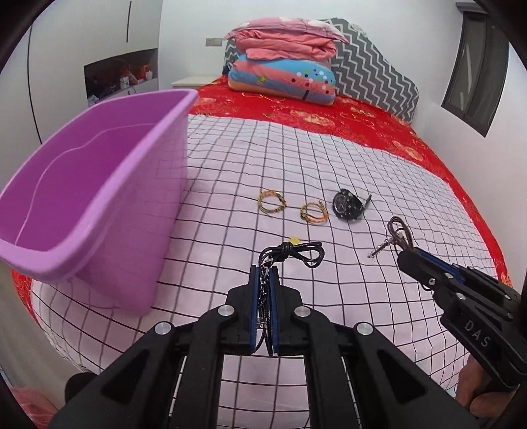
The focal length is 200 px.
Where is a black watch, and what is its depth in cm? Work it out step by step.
Pixel: (348, 204)
Opposite edges: (346, 221), (353, 193)
Apparent size = √((353 − 346)² + (221 − 193)²) = 29 px
Actual size ≈ 5.8 cm
Distance from the camera = focal length × actual size ÷ apparent size = 200 × 5.8 ÷ 29 = 40.0 cm
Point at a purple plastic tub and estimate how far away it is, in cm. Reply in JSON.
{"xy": [98, 211], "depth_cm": 9.3}
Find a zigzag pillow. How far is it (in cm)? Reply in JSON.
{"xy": [372, 75], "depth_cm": 125.2}
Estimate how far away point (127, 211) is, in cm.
14.2
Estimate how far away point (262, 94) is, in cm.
102.7
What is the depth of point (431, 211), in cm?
49.3
